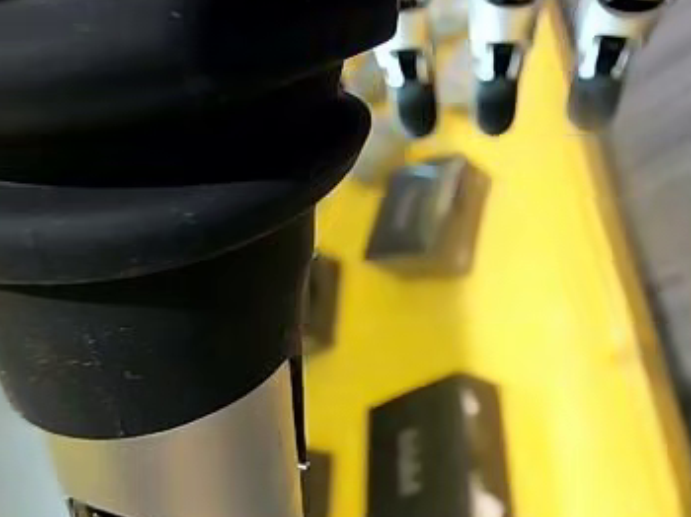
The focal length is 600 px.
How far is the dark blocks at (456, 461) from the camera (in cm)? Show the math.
Physical span ≈ 11.7 cm
Edge pixels: (369, 472), (506, 456)
Span in pixels = √((506 − 369)² + (472 − 456)²) = 138 px
Depth = focal length × physical span ÷ span in pixels = 600 × 11.7 ÷ 138 = 50.9 cm
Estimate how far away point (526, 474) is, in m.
0.464
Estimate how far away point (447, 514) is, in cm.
44.7
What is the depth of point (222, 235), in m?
0.055
